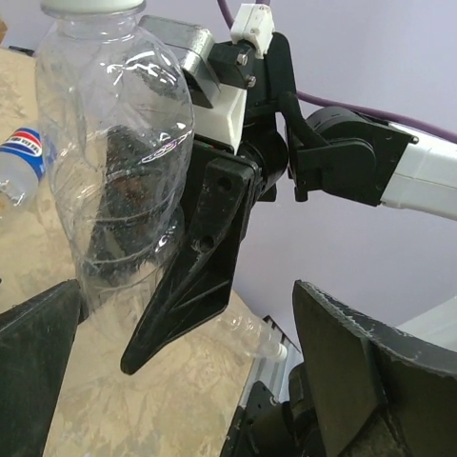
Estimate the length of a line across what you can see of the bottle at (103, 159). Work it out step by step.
Physical span ~ 5.5 cm
Edge pixels: (44, 159), (189, 159)
Apparent span = 189 - 44 = 145 px
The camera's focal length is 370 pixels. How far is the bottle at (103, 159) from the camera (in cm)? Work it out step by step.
Depth = focal length * physical span / apparent span = 370 * 5.5 / 145 = 14.0 cm
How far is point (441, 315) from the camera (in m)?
0.372
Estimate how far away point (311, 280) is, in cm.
70.6
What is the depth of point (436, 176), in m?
0.273
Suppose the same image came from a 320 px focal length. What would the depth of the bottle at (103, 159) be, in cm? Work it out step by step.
Depth = focal length * physical span / apparent span = 320 * 5.5 / 145 = 12.1 cm
